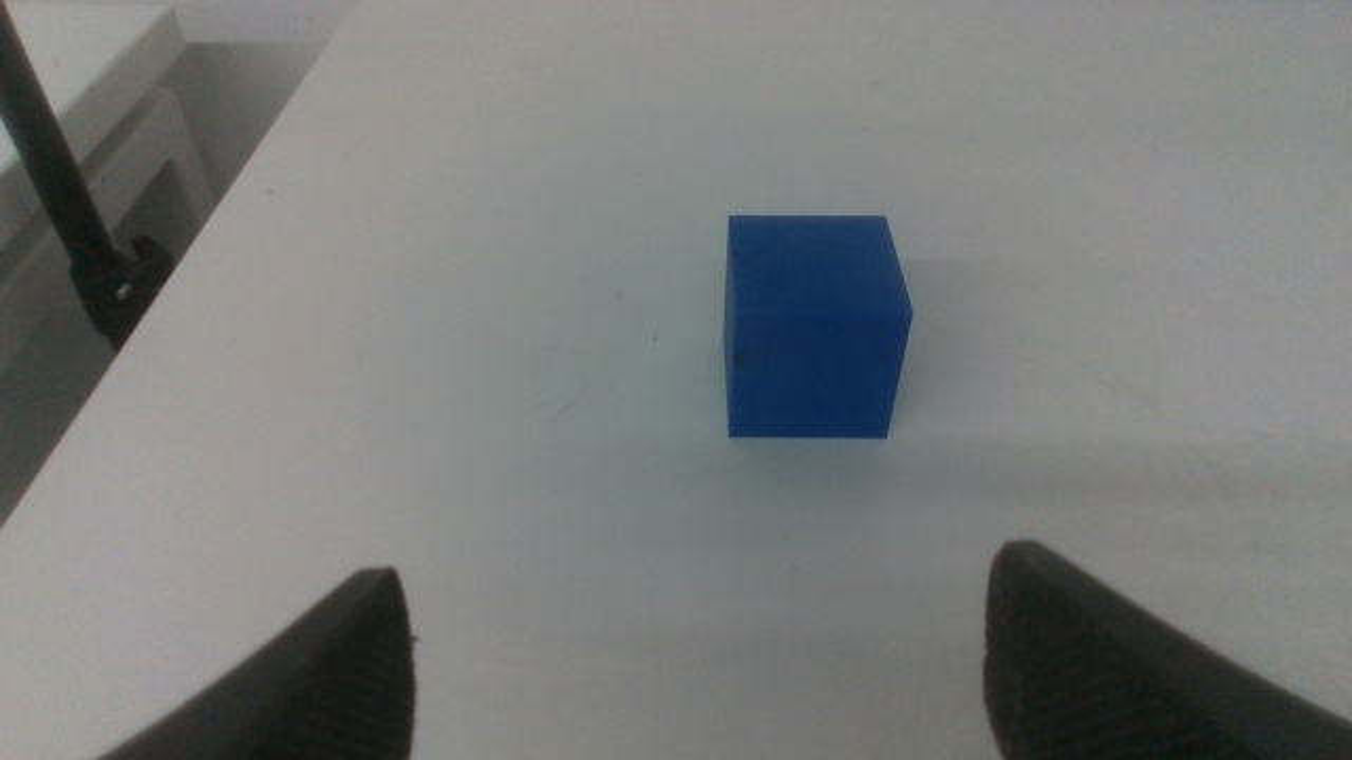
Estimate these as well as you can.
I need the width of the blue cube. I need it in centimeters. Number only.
5
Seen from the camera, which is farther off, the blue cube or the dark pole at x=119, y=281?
dark pole
